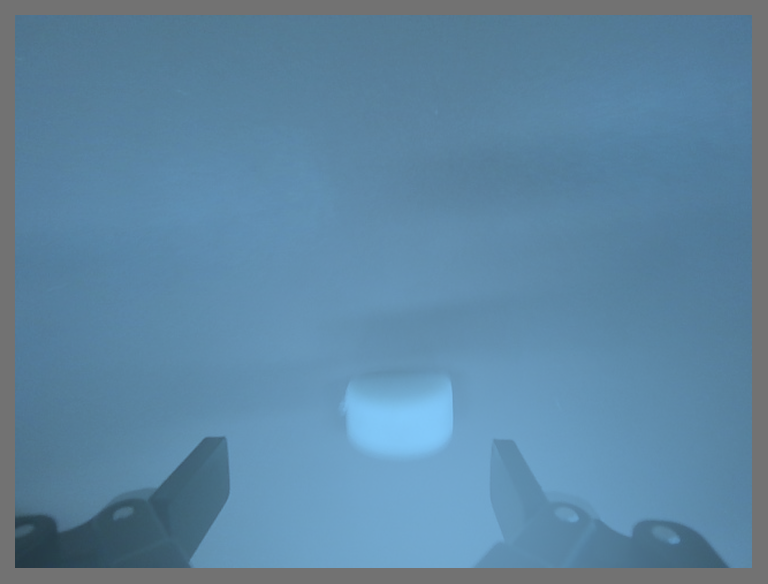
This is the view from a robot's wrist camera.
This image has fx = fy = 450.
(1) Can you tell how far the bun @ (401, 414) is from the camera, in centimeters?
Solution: ~23.5 cm
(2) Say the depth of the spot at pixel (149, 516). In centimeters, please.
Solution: ~10.5 cm
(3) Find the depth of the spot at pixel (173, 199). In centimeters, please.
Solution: ~25.2 cm
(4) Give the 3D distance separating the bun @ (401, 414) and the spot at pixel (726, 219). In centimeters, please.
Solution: ~21.5 cm
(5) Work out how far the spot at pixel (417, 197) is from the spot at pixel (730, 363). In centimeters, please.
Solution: ~21.7 cm
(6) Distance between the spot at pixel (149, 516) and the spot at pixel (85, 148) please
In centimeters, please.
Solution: ~22.5 cm
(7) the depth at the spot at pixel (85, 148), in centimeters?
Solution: ~24.6 cm
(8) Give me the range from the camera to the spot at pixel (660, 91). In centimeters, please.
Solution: ~23.8 cm
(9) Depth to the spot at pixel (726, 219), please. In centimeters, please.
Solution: ~25.2 cm
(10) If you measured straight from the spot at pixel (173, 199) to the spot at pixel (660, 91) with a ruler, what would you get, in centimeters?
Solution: ~27.5 cm
